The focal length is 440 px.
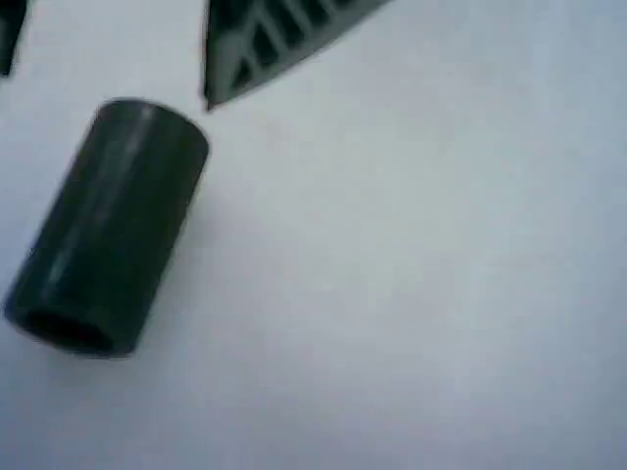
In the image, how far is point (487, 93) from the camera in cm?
16.3

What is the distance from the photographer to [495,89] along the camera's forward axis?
16.3 cm

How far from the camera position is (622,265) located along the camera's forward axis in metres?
0.185

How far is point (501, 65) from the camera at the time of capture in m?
0.160

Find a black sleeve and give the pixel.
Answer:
(108, 225)

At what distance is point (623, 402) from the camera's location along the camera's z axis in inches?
8.31
